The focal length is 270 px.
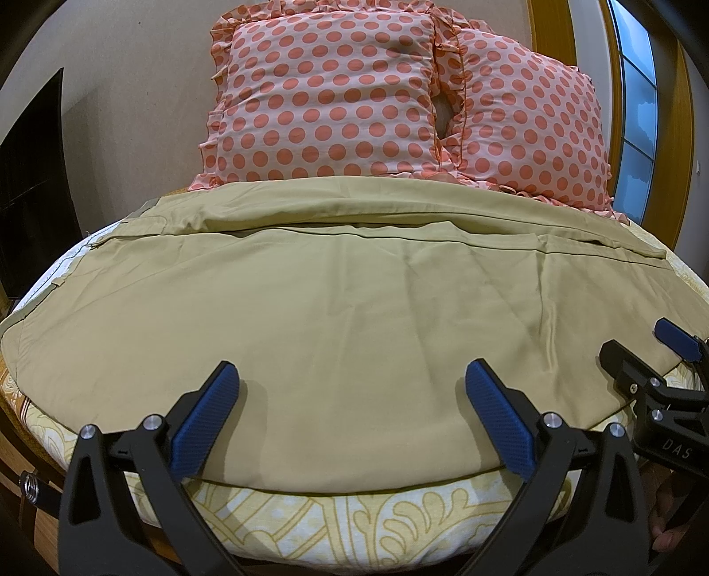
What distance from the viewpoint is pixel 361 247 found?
0.676ft

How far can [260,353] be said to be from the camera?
0.124 metres

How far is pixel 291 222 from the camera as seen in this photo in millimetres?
240

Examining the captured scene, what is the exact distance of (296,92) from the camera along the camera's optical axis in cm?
36.3

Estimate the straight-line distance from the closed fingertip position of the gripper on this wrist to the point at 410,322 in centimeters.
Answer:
3.7

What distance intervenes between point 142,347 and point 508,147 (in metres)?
0.558

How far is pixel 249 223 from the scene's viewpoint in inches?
9.22

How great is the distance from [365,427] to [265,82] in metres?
0.522

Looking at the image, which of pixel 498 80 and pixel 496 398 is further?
pixel 498 80

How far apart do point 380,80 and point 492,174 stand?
0.833ft

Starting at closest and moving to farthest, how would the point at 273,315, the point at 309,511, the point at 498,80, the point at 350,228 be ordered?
the point at 309,511
the point at 273,315
the point at 350,228
the point at 498,80

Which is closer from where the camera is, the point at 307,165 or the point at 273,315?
the point at 273,315

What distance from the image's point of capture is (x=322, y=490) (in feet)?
0.238

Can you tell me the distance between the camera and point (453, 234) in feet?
0.742

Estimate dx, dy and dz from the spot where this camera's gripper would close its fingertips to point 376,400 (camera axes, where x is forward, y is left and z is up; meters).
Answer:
(-0.028, -0.009, -0.009)

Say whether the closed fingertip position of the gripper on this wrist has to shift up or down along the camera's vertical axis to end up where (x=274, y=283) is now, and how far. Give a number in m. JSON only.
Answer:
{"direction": "up", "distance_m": 0.039}

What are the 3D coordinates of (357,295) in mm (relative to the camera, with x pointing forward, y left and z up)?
(156, -2, -3)

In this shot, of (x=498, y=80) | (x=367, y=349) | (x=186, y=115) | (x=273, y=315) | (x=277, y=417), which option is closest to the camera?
(x=277, y=417)

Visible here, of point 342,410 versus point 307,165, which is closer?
point 342,410

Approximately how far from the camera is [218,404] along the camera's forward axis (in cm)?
8.4

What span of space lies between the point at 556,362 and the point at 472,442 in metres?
0.069

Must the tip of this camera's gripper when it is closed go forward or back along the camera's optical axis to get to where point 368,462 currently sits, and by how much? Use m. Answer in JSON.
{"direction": "back", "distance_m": 0.050}

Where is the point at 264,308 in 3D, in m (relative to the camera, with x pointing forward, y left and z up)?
(0.151, 0.051, -0.010)

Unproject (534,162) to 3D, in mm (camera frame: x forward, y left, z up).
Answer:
(372, -327, 232)

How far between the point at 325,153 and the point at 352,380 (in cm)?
39.1

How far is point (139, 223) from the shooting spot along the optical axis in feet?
0.808

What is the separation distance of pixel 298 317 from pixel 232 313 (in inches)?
1.62
